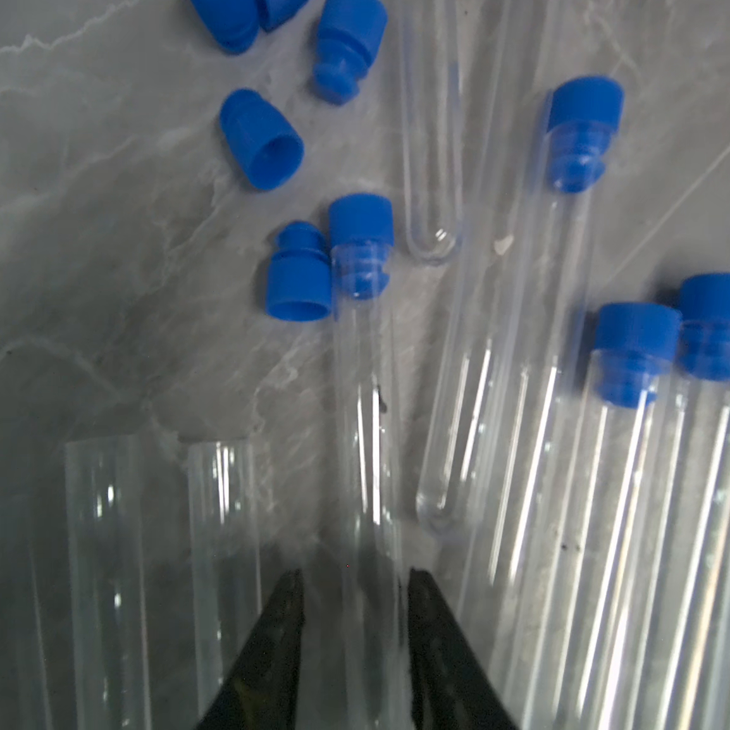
### Give me the direct distance from the tube at (362, 214) to the blue stopper at (265, 143).
Approx. 28 mm

### How wide do my fingers need to spread to hold the blue stopper at (265, 143)?
Approx. 15 mm

### From this vantage point, how far off is the blue stopper at (265, 143)?
Approx. 99 mm

### Guess how far the tube at (362, 214) is from the lens.
Approx. 98 mm

